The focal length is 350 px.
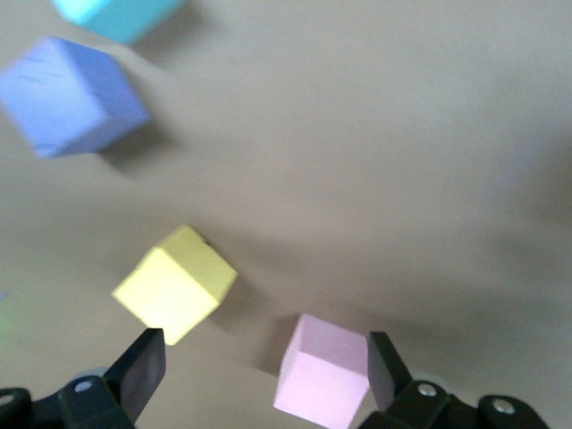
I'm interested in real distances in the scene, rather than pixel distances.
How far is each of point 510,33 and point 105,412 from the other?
1.028 feet

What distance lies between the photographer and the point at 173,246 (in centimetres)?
26.8

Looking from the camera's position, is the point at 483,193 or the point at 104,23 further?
the point at 483,193

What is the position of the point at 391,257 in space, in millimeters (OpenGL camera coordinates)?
(88, -34, -294)

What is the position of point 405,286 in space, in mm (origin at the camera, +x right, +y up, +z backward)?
(101, -59, -300)

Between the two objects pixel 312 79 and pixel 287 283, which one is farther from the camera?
pixel 287 283

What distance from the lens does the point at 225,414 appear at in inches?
14.07

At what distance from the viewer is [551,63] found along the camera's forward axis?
245 millimetres

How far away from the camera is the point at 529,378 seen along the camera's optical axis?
0.312m

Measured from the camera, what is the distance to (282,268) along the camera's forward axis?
30.7 cm

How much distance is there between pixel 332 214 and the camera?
289 mm

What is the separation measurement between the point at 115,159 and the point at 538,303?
0.382m

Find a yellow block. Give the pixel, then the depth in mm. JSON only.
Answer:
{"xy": [174, 285], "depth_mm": 258}

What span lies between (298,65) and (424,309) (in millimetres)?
230

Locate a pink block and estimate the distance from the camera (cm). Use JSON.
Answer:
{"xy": [323, 374], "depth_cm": 26.1}

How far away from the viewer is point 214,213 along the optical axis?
300 mm

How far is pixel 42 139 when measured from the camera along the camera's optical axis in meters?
0.237

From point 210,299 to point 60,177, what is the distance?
0.180 meters

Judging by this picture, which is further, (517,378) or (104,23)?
(517,378)
